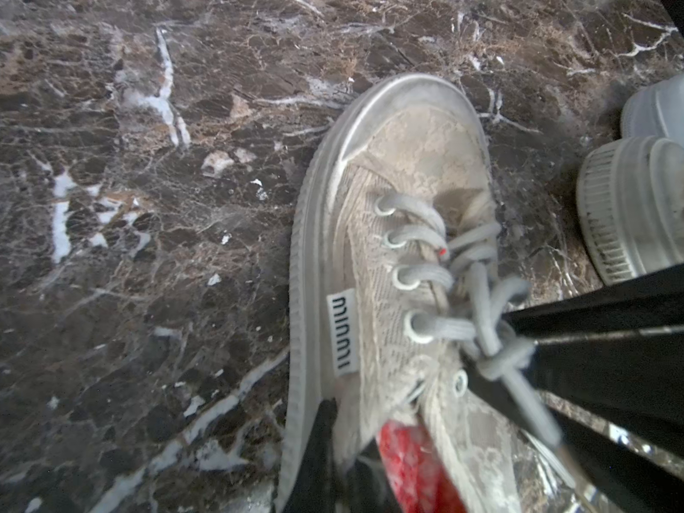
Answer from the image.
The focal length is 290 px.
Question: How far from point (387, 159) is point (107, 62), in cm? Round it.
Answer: 15

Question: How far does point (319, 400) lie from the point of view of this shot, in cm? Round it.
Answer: 9

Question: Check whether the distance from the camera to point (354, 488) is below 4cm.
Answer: No.

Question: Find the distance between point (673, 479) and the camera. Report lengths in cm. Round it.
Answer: 8

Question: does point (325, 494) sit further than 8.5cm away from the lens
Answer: No.

